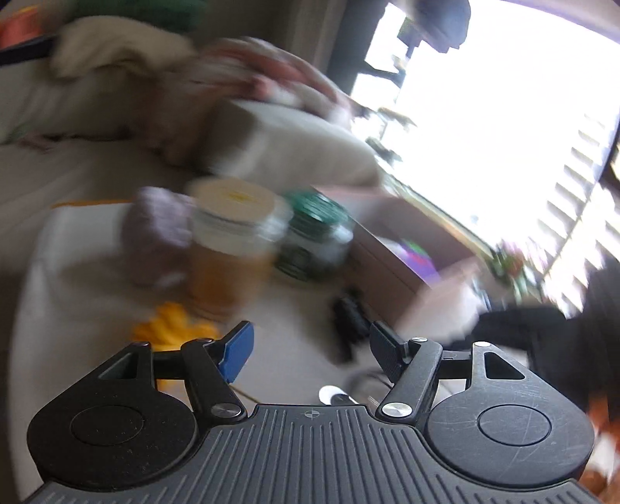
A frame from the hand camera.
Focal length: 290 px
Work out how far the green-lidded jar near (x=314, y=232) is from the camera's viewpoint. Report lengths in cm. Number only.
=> 27.2
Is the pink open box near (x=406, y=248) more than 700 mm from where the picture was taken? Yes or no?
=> no
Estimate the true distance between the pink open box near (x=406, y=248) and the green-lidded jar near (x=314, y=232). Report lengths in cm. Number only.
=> 17.2
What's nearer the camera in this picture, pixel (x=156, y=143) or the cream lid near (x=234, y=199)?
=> cream lid near (x=234, y=199)
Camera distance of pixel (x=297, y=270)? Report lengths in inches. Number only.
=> 11.2
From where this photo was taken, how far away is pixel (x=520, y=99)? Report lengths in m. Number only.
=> 1.649
